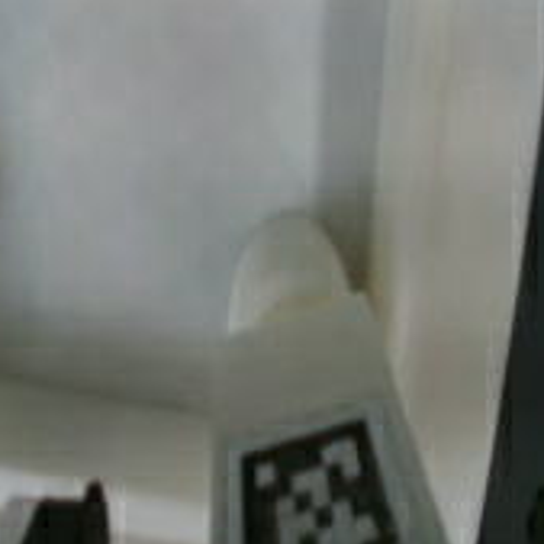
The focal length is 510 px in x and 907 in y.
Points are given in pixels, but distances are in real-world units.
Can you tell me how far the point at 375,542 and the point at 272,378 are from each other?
1.12 inches

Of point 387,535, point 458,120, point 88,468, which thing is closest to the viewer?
point 387,535

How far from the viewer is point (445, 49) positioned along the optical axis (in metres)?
0.10

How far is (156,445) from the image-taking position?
5.21 inches

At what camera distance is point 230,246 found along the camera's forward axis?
0.440 feet

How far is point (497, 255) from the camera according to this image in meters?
0.11

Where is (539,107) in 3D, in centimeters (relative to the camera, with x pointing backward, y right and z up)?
(-10.2, 5.4, 1.9)

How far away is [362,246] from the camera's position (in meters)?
0.13

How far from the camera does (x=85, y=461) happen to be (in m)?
0.12

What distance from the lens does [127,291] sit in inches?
5.36

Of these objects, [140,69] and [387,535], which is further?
[140,69]

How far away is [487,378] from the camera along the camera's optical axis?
11.3 cm

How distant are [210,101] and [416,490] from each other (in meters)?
0.08

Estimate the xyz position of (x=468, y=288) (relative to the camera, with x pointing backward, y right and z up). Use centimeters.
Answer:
(-10.9, 4.3, -0.2)

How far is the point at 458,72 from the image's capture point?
0.10 metres

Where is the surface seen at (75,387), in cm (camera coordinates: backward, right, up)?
(-14.1, -5.4, -1.8)

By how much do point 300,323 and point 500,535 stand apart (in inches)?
3.60

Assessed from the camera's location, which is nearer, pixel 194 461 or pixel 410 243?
pixel 410 243

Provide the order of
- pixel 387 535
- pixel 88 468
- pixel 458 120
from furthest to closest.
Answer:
pixel 88 468 → pixel 458 120 → pixel 387 535

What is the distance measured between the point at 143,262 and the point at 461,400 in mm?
81

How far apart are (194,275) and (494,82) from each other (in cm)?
7.7

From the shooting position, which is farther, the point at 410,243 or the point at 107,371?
the point at 107,371
